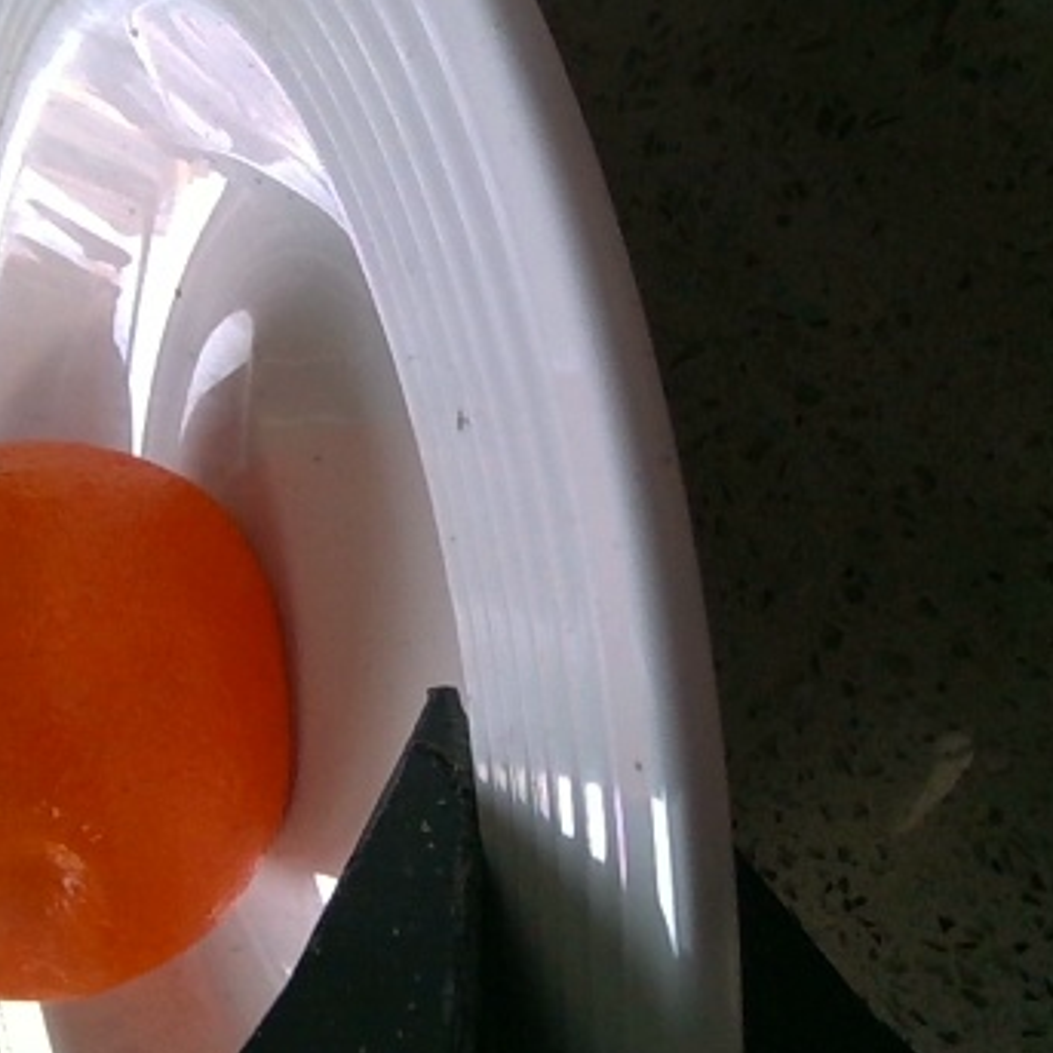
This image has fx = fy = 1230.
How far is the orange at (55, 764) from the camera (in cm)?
14.6
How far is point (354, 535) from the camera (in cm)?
14.5
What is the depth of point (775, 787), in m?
0.134
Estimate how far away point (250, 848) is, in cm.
15.3
